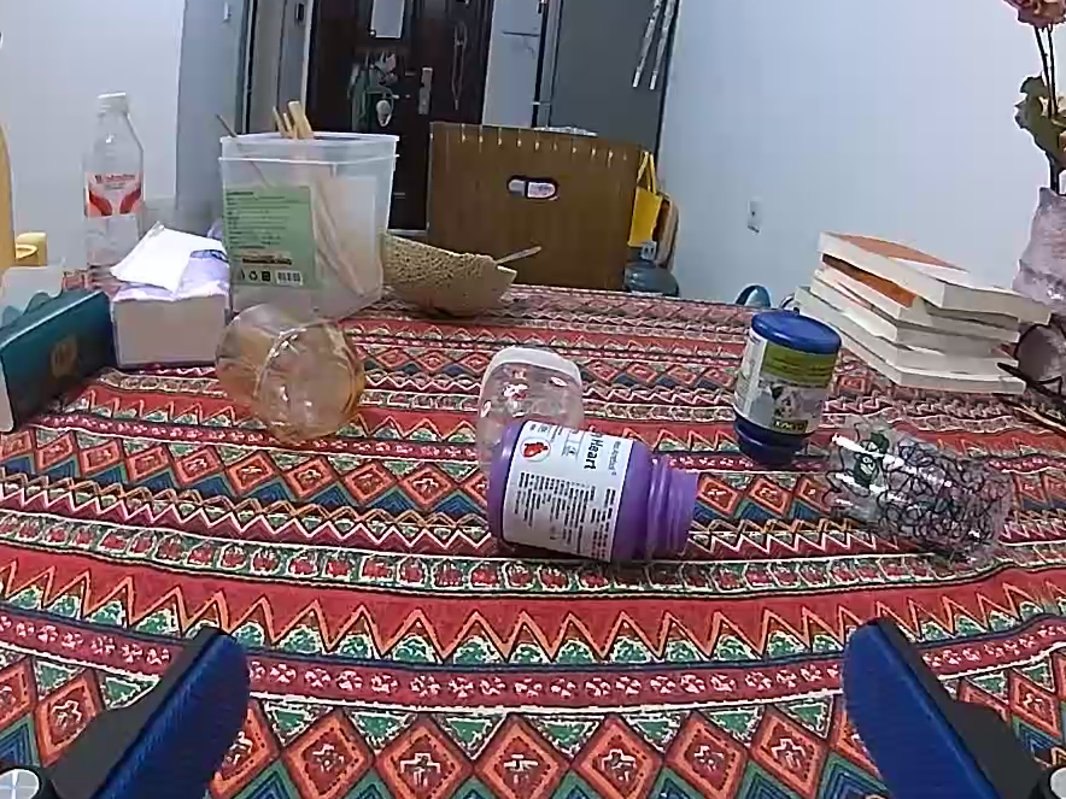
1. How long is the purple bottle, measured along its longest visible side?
Looks like 3.9 inches.
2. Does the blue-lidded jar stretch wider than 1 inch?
yep
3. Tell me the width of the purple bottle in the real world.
My estimate is 2.4 inches.
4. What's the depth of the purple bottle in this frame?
It's 13.7 inches away.
